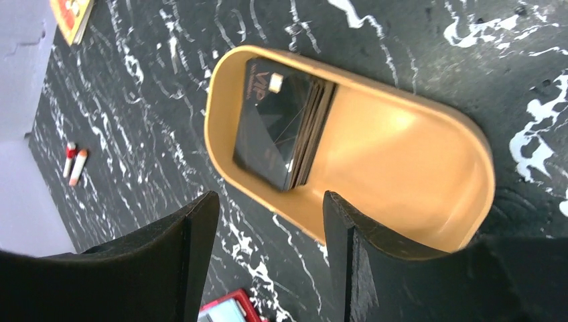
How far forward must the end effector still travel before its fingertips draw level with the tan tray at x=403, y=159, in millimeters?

37 millimeters

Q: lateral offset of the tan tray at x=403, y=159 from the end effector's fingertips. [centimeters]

8.4 centimeters right

